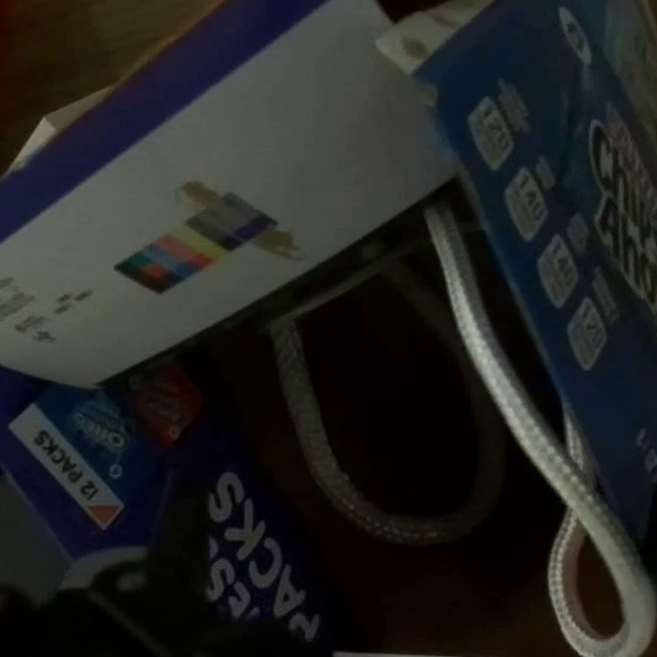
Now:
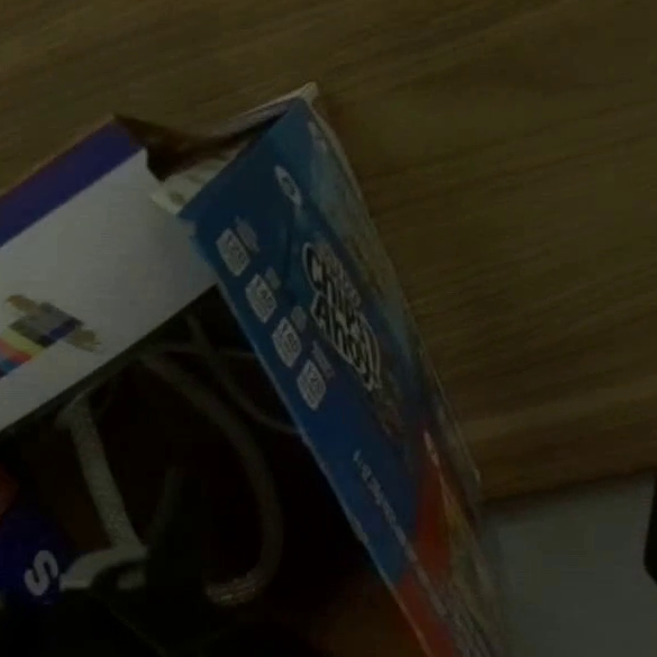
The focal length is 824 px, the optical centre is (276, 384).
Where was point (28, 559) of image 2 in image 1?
[211, 482]
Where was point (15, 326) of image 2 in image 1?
[192, 222]
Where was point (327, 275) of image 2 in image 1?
[619, 168]
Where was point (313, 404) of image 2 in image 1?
[587, 363]
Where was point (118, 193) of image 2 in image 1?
[331, 35]
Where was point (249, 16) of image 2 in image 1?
out of view
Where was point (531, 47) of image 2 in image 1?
out of view
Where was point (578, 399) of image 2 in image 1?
out of view
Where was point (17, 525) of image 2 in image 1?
[200, 443]
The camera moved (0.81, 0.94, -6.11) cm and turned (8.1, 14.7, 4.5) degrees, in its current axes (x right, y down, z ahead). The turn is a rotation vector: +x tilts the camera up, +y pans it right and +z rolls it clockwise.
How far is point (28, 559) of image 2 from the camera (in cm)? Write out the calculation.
Match in image 1: (211, 482)
Lens distortion: small
Corrected for the turn = (211, 482) rotated by (-8.1, -14.7, -4.5) degrees = (-3, 627)
Parallax in y = 627 − 559 = 68 px
Pixels from centre = 627 − 384 = 243 px
Depth = (focal length × move down − pixels from centre × move ahead) ÷ parallax = (824 × 0.94 − 243 × (-6.11)) ÷ 68 = (774.56 − (-1484.73)) ÷ 68 = 2259.29 ÷ 68 = 33.2 cm
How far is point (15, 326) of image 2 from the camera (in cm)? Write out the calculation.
Match in image 1: (192, 222)
Lens distortion: small
Corrected for the turn = (192, 222) rotated by (-8.1, -14.7, -4.5) degrees = (-38, 351)
Parallax in x = -38 − 15 = -53 px
Pixels from centre = -38 − 276 = -314 px
Depth = (focal length × move right − pixels from centre × move ahead) ÷ parallax = (824 × 0.81 − (-314) × (-6.11)) ÷ (-53) = (667.44 − 1918.54) ÷ (-53) = -1251.1 ÷ (-53) = 23.6 cm
